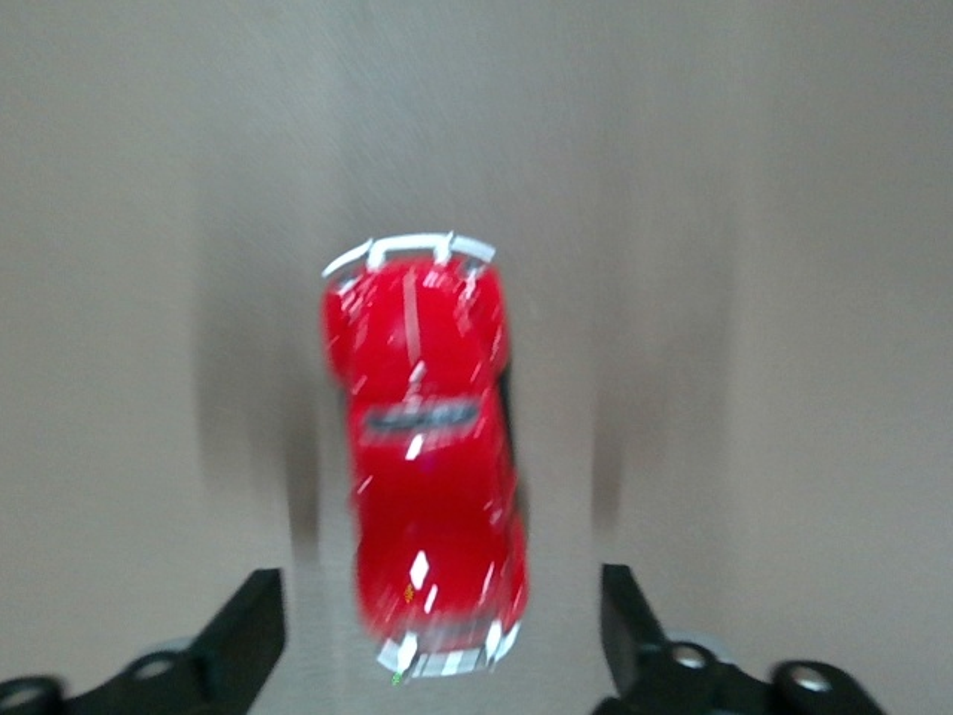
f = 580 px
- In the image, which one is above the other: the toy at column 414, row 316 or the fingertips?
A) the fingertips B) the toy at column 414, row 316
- B
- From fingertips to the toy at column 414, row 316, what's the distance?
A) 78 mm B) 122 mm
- A
